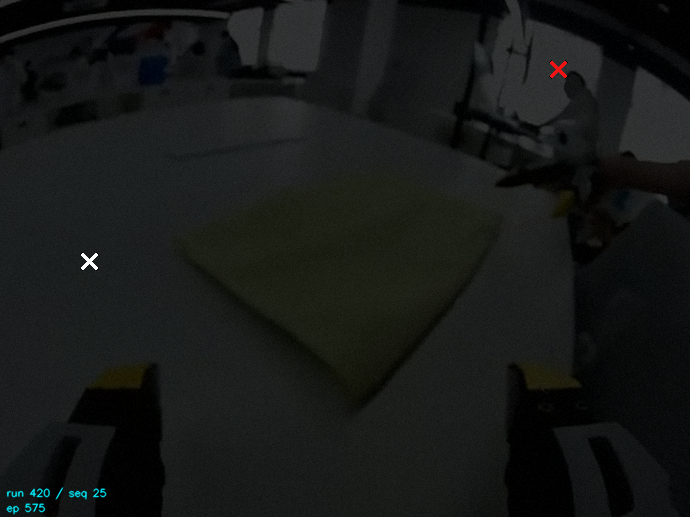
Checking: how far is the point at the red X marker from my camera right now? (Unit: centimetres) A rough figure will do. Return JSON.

{"answer_cm": 275}

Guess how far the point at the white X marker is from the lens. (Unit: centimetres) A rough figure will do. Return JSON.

{"answer_cm": 19}

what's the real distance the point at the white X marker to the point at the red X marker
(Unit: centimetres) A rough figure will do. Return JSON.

{"answer_cm": 494}

